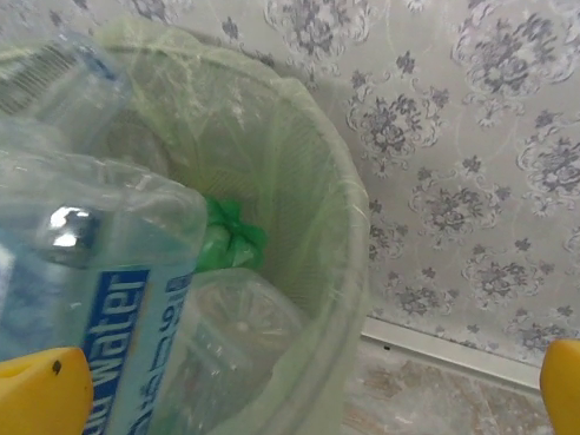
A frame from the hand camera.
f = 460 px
Question: in terms of distance from the camera, is the blue-labelled bottle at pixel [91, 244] farther or closer than the bin at pixel [245, 136]?
a. farther
b. closer
Answer: b. closer

Question: gripper needs to line up with the blue-labelled bottle — move left or right?
a. right
b. left
Answer: b. left

Question: Which sideways direction should the gripper take to stay clear of the bin at pixel [245, 136]?
a. right
b. left
Answer: a. right

Question: In the image, is the bin at pixel [245, 136] up or down from the blue-labelled bottle?
a. down
b. up
Answer: b. up

